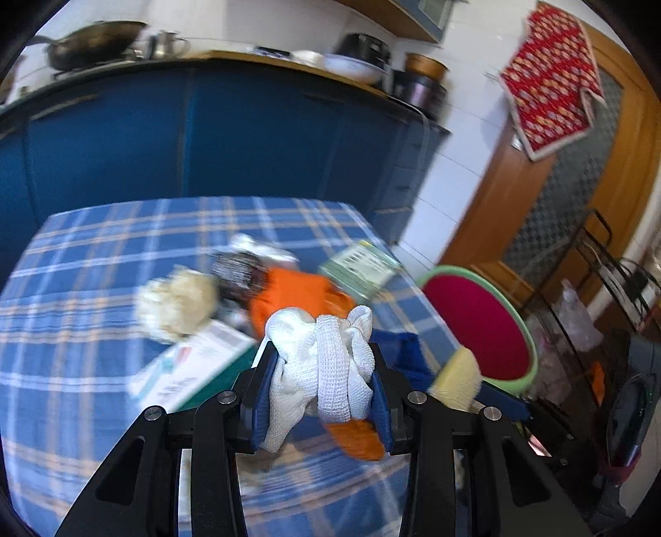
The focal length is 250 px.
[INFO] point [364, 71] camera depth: 56.6 centimetres
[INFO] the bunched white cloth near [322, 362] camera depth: 10.0 centimetres
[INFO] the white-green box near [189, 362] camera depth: 14.1 centimetres
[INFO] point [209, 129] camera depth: 45.1 centimetres
